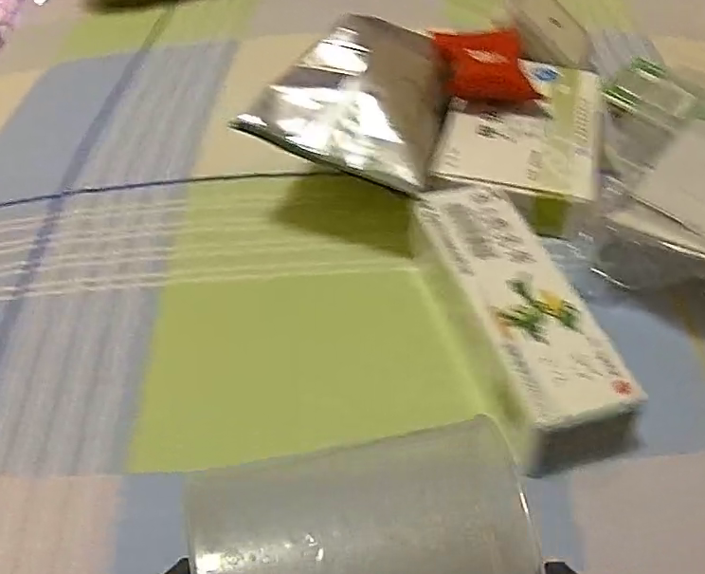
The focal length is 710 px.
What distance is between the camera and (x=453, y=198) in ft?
0.93

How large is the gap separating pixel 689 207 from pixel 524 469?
0.12 meters

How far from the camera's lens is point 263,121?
288 mm

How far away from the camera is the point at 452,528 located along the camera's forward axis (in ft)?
0.41

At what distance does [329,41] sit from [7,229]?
7.25 inches

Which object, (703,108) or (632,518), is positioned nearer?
(632,518)

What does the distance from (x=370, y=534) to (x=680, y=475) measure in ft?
0.44

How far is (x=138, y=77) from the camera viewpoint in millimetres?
438

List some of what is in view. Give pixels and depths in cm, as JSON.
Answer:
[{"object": "translucent plastic cup", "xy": [369, 549], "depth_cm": 12.4}, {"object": "green-and-white carton", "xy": [534, 312], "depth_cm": 23.2}, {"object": "checked desk", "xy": [28, 328], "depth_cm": 27.8}]

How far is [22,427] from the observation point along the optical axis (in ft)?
0.79

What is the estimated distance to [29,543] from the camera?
0.20m

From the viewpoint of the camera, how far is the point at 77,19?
1.752 ft

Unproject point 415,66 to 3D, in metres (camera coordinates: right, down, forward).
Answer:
(0.029, -0.105, 0.325)

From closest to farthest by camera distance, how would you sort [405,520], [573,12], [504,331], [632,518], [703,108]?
[405,520], [632,518], [504,331], [703,108], [573,12]

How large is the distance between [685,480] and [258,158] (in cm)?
25.2

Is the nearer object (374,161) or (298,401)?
(298,401)

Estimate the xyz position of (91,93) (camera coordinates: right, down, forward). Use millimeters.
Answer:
(-169, -131, 430)

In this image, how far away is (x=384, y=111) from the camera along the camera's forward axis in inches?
11.79
